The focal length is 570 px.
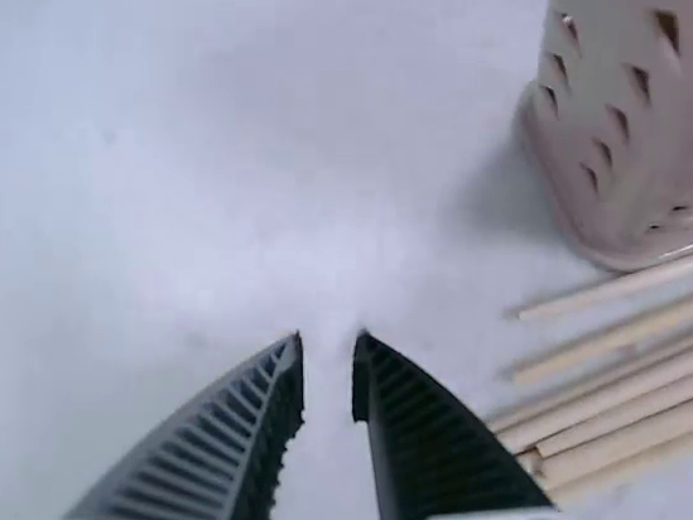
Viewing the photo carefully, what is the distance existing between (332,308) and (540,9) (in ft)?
0.45

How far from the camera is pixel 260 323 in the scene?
20.3cm

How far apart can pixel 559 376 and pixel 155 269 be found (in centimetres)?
14.9

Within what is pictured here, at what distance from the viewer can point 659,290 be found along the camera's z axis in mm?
178

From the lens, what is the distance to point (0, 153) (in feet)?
0.83

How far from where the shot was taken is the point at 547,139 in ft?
0.60

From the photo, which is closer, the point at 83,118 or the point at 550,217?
the point at 550,217

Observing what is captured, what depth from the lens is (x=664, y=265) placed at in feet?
0.59

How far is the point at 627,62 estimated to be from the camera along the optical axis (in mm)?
118

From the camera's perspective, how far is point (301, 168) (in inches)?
8.58

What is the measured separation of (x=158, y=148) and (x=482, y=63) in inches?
5.25

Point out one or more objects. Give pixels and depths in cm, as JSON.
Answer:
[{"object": "basket", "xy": [653, 99], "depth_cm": 11.6}]

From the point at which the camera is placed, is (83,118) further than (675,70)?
Yes

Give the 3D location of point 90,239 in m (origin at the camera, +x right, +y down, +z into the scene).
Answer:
(-0.104, -0.008, 0.229)

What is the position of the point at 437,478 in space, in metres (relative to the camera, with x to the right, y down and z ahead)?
(0.014, 0.034, 0.090)

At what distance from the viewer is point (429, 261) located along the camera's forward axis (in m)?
0.20

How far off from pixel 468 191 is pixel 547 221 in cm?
2.8
